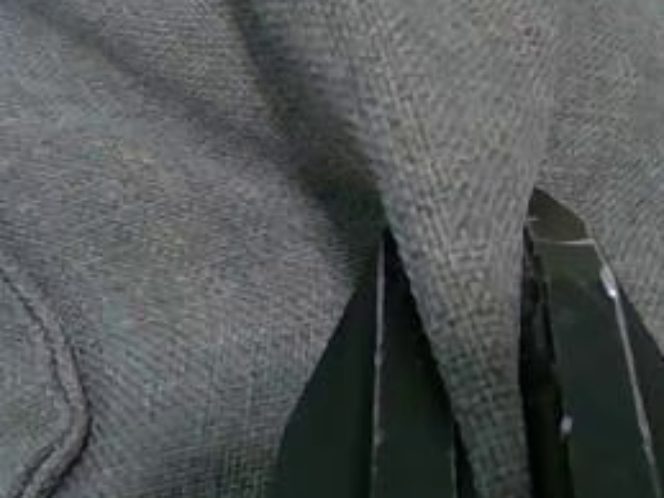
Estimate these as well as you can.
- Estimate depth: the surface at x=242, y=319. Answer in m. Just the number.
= 0.113
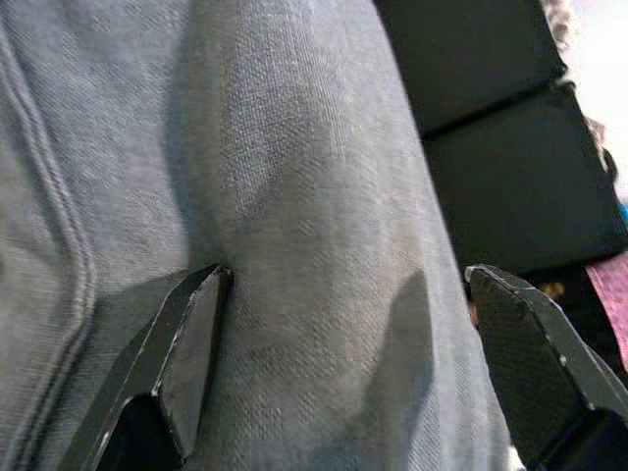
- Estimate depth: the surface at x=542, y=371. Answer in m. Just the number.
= 0.072
